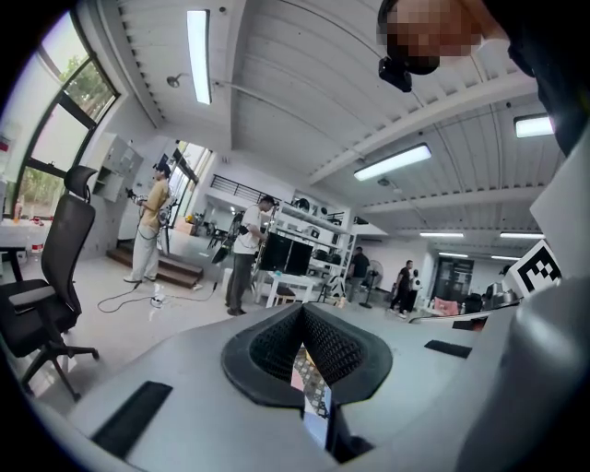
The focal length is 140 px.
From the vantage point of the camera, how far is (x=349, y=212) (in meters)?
3.713

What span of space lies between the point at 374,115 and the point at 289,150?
1.612 metres

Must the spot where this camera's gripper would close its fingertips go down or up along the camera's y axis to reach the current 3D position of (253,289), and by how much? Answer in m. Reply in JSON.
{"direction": "down", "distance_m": 1.016}

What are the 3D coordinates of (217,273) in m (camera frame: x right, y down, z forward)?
(-1.801, 0.850, 2.732)

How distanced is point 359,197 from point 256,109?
9.799 feet

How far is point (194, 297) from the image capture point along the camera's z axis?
1629 mm

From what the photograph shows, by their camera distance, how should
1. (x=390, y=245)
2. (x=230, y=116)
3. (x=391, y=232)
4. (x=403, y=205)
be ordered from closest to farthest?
(x=230, y=116) → (x=403, y=205) → (x=391, y=232) → (x=390, y=245)

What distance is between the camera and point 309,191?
10.565 feet

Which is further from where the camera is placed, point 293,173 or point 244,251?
point 293,173

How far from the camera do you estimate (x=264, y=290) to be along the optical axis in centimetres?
247.9

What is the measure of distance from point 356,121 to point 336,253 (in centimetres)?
273.7

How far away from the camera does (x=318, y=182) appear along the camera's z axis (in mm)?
3260

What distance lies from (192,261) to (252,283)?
4.292 ft

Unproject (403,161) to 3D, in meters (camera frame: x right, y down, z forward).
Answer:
(1.277, -0.899, 1.367)

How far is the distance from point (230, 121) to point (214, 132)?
37.18 inches

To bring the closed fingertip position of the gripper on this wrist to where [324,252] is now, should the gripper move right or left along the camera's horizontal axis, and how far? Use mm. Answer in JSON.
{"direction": "right", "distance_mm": 549}

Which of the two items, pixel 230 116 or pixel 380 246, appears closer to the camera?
pixel 230 116

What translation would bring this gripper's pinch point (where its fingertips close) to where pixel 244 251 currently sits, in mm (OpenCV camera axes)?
(-703, 158, 1584)

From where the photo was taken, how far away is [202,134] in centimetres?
215.1

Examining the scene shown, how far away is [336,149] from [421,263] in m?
5.220

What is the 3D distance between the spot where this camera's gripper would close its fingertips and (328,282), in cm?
266.3

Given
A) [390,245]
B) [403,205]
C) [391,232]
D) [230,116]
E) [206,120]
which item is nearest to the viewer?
[230,116]

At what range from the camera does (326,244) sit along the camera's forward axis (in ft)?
9.748

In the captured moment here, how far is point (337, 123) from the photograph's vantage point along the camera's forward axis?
1555 millimetres

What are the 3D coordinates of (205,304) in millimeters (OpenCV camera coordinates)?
(-1300, 969, 1587)

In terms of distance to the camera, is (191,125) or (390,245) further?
(390,245)

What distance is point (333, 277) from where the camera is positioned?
8.435 feet
